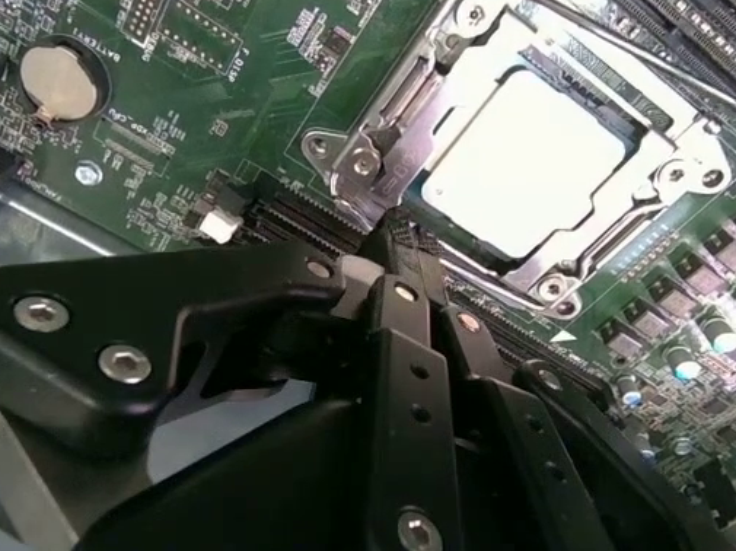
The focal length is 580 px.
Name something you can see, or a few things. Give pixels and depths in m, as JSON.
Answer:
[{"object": "cpu cover", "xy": [625, 222], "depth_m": 0.164}, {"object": "coin battery", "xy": [59, 79], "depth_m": 0.149}]

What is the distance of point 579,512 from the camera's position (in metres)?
0.077

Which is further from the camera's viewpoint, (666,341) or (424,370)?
(666,341)

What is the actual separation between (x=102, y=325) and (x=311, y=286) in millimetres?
40

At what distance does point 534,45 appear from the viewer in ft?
0.461

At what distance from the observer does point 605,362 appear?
0.654 feet

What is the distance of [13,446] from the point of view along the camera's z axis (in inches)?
2.59

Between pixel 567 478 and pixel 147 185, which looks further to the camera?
pixel 147 185

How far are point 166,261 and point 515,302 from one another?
12.3 cm

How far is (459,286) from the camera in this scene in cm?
18.6

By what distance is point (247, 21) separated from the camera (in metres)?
0.145

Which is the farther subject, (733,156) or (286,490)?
(733,156)

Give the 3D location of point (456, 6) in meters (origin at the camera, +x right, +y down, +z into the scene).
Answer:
(0.021, -0.063, 0.135)

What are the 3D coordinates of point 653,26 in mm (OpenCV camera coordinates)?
(68, -59, 138)

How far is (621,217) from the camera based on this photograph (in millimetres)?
163

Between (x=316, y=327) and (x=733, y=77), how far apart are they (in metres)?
0.121

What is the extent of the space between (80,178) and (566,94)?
0.450 ft

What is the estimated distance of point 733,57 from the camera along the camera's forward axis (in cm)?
14.1
